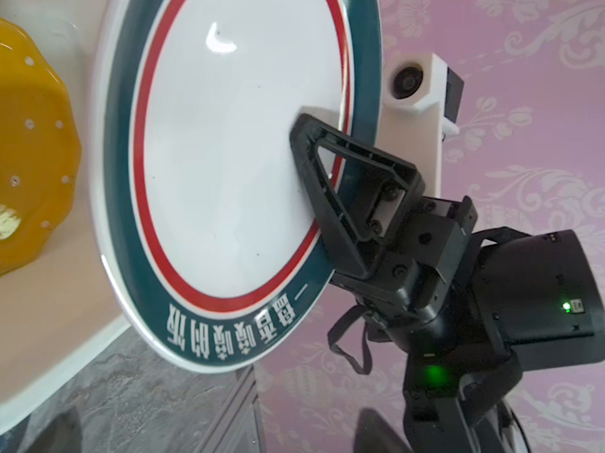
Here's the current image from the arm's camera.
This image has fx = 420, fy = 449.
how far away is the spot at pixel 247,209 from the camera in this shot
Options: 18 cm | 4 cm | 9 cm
18 cm
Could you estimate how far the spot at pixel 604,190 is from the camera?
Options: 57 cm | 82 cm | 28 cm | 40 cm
57 cm
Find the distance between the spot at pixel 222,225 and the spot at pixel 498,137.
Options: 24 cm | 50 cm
50 cm
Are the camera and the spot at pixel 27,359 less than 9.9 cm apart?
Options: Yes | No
No
